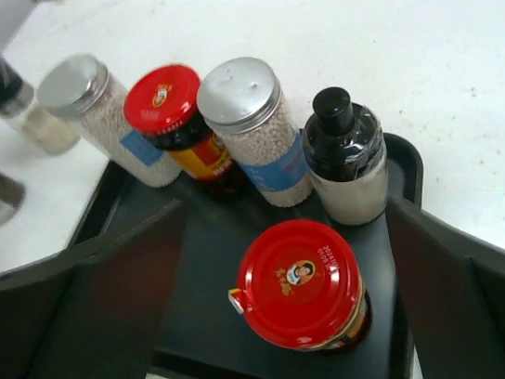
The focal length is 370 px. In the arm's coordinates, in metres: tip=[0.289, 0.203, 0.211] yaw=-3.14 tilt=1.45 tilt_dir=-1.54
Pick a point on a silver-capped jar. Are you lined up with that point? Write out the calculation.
Silver-capped jar: pixel (242, 104)
Spot straight below the gripper: (313, 251)
Offset right in the picture ≈ -0.041 m
Offset up in the picture ≈ 0.097 m
Picture right, in the arm's axes = (cos(yaw), sin(yaw)) = (cos(-3.14), sin(-3.14)) = (-1.000, -0.002)
Picture up, in the arm's axes = (-sin(yaw), cos(yaw)) = (0.002, -1.000)
Move = offset right × picture right + offset up × picture up = -0.041 × (-1.000, -0.002) + 0.097 × (0.002, -1.000) = (0.041, -0.097) m
New position = tip + move = (0.289, 0.203) + (0.041, -0.097) = (0.330, 0.106) m
Length of the move = √(0.041² + (-0.097)²) = 0.105 m
Lined up (within 0.02 m)? 0.105 ≥ 0.02, so no
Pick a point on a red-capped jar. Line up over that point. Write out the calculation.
Red-capped jar: pixel (300, 294)
Spot straight below the gripper: (313, 251)
Offset right in the picture ≈ -0.007 m
Offset up in the picture ≈ -0.023 m
Picture right, in the arm's axes = (cos(yaw), sin(yaw)) = (cos(-3.14), sin(-3.14)) = (-1.000, -0.002)
Picture up, in the arm's axes = (-sin(yaw), cos(yaw)) = (0.002, -1.000)
Move = offset right × picture right + offset up × picture up = -0.007 × (-1.000, -0.002) + (-0.023) × (0.002, -1.000) = (0.007, 0.023) m
New position = tip + move = (0.289, 0.203) + (0.007, 0.023) = (0.296, 0.226) m
Length of the move = √(0.007² + 0.023²) = 0.024 m
Lined up before the move (within 0.02 m)? 0.024 ≥ 0.02, so no
